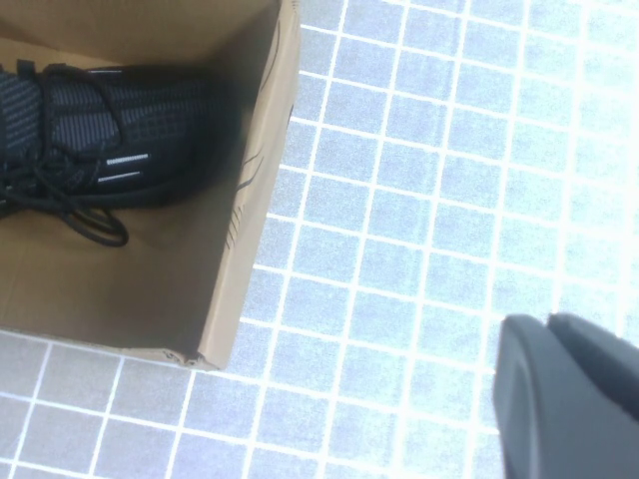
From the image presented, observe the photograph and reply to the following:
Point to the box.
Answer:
(255, 230)

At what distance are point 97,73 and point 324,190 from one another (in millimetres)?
171

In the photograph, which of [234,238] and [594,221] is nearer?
[234,238]

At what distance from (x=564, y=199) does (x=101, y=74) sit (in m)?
0.340

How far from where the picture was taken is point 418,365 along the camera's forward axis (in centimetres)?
41.6

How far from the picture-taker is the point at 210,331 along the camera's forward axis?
282 mm

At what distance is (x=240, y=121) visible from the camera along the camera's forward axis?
17.14 inches

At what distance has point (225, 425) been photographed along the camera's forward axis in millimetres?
397

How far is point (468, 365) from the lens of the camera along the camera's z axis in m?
0.419

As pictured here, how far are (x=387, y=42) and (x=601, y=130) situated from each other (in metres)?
0.180

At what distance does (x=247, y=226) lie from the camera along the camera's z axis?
12.71 inches

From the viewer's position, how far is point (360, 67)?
0.470 m

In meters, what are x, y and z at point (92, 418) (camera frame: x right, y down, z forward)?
(-0.141, 0.112, 0.391)

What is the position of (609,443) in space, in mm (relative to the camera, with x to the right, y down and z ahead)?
(35, 23, 72)

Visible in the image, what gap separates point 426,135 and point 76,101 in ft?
0.816

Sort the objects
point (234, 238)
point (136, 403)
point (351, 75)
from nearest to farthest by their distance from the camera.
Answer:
1. point (234, 238)
2. point (136, 403)
3. point (351, 75)

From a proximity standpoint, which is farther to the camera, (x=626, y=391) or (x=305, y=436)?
(x=305, y=436)

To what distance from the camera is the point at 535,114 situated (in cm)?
47.2
